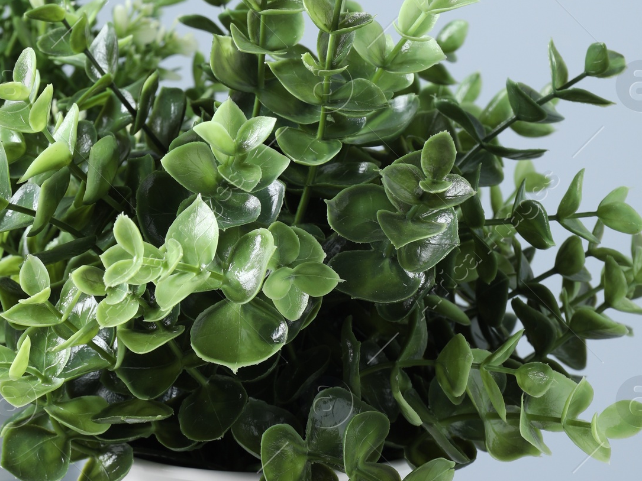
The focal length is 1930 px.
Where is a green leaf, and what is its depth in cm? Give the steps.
Pixel: (239, 334)
Endpoints: (192, 338), (286, 330)
Size in the image = sqrt((286 - 192)^2 + (338 - 330)^2) = 94 px
Physical size ≈ 2.8 cm
Distance from the camera = focal length * physical size / size in the image = 1930 * 2.8 / 94 = 57.5 cm
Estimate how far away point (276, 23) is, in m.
0.591
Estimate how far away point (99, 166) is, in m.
0.598
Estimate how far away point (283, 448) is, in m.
0.589
